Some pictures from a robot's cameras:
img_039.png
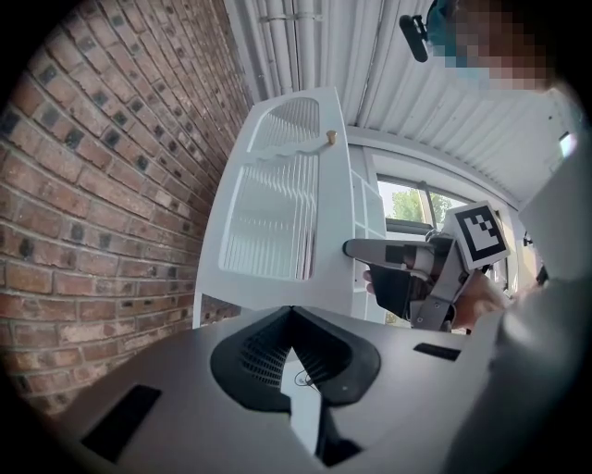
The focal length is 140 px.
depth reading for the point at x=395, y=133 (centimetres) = 126.0
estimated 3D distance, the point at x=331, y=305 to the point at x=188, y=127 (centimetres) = 72.6
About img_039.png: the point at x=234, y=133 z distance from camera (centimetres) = 71.9
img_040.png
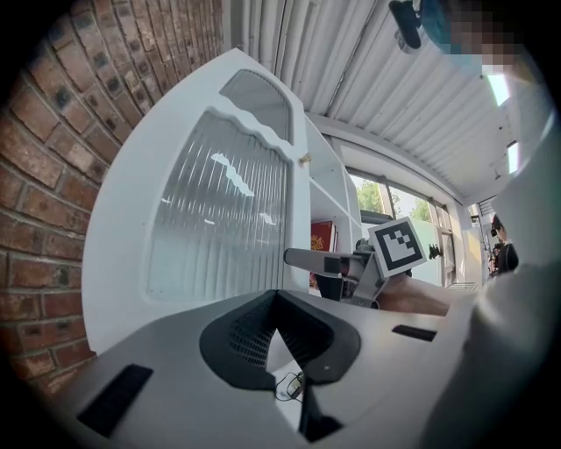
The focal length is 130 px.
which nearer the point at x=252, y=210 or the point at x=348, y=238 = point at x=252, y=210
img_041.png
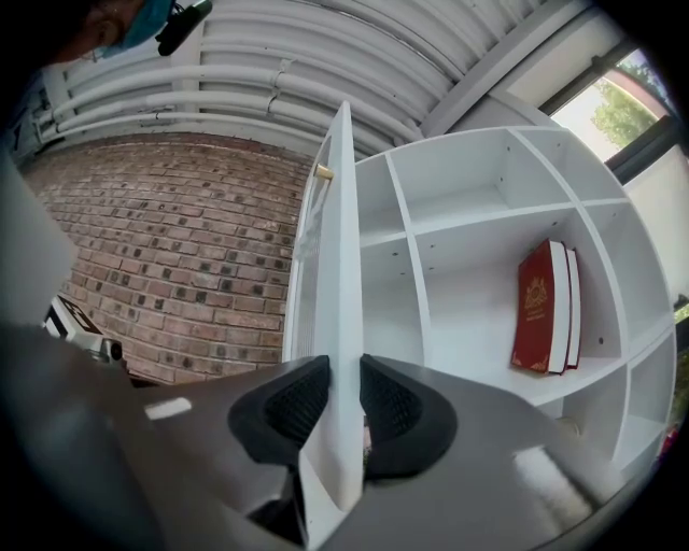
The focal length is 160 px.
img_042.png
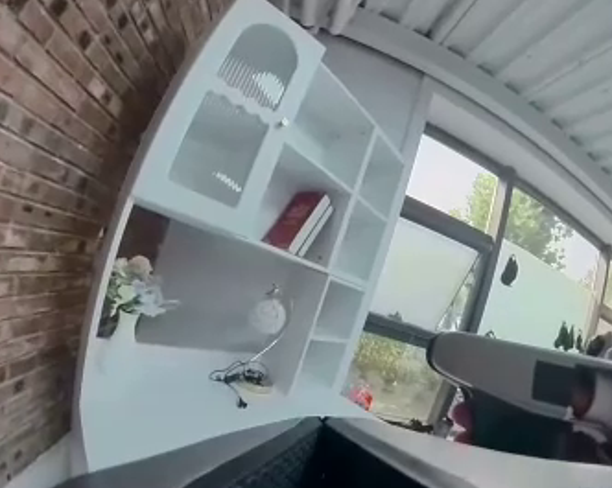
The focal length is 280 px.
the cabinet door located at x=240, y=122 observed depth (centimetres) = 71.6
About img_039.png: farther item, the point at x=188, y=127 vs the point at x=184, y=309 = point at x=184, y=309
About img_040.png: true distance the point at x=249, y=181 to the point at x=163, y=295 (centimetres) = 17.3
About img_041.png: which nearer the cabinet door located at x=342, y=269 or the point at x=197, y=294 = cabinet door located at x=342, y=269
